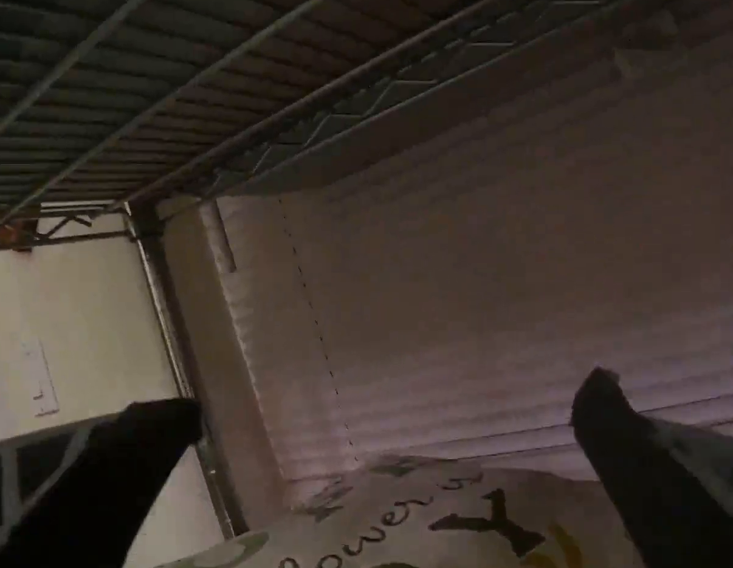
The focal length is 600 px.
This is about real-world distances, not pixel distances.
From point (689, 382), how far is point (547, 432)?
0.457ft

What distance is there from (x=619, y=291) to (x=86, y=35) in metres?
0.441

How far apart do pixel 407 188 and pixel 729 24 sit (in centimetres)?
31.8

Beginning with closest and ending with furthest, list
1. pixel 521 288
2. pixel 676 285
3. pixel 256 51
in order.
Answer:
pixel 256 51 → pixel 676 285 → pixel 521 288

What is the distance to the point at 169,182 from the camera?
501 millimetres

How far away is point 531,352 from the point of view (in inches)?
21.77

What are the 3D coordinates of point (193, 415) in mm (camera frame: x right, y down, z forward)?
(-32, 24, 108)

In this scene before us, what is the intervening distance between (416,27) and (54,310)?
67.8 cm

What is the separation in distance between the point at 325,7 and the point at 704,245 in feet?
1.166

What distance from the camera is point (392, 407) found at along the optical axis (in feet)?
2.145

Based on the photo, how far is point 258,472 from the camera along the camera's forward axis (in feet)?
2.473

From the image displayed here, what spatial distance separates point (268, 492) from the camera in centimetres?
75.9

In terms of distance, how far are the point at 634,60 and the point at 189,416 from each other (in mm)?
470

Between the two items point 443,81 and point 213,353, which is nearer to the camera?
point 443,81

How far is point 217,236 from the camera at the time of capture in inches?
27.64

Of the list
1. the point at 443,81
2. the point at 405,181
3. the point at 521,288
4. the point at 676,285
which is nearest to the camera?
the point at 443,81

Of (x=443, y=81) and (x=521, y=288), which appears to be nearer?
(x=443, y=81)

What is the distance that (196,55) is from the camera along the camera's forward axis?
28.8cm

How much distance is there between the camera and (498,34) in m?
0.358

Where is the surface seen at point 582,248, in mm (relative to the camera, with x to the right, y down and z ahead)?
(190, -31, 510)

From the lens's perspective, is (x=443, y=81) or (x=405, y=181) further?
(x=405, y=181)

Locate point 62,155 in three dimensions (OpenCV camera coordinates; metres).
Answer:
(-0.192, -0.080, 0.360)

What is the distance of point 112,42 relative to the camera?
0.825 ft
